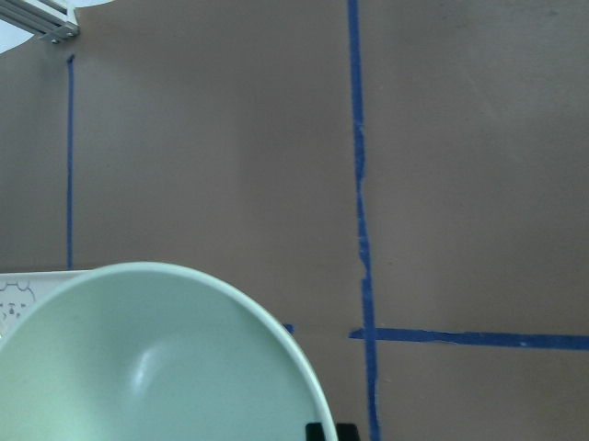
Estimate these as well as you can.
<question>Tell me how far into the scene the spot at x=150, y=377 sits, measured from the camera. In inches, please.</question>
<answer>7.3 inches</answer>
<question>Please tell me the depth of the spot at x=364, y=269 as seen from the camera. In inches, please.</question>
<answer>14.3 inches</answer>
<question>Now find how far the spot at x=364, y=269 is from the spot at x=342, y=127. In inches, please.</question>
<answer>5.1 inches</answer>
